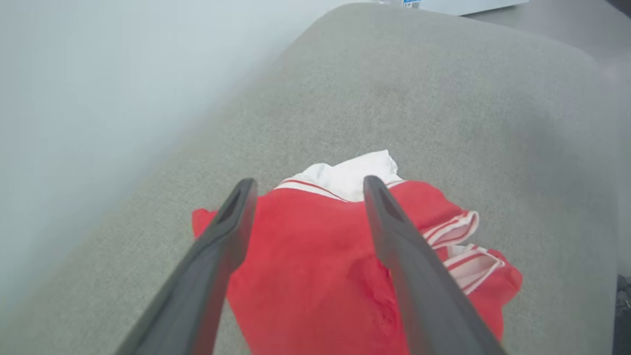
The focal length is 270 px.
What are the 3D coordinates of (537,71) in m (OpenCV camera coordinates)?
(0.331, -0.158, 0.378)

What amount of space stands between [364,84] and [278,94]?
0.439 ft

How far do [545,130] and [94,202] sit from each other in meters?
0.691

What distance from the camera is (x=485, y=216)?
0.883 feet

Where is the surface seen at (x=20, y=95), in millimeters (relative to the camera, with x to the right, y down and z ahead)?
(-382, -105, 335)

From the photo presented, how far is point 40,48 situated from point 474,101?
57.5 centimetres

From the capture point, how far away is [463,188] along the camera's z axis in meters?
0.287

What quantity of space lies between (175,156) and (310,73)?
241 mm

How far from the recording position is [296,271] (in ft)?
0.653

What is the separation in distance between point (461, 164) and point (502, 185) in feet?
0.155

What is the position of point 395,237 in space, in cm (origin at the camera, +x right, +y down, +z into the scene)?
(2.3, 1.7, 7.7)

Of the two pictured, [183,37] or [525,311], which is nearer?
[525,311]

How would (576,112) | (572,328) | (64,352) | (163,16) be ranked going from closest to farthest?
(572,328), (64,352), (576,112), (163,16)

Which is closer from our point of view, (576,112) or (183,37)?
(576,112)

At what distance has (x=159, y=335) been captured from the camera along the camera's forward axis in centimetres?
5.5

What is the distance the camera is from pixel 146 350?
0.053m

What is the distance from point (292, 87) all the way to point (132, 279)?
0.322 metres

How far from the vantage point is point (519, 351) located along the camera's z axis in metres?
0.213

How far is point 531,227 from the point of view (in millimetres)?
263

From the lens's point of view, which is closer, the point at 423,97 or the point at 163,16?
the point at 423,97

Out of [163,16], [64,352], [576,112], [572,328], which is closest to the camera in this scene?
[572,328]

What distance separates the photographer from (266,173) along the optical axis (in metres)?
0.326

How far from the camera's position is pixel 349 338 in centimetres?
17.7
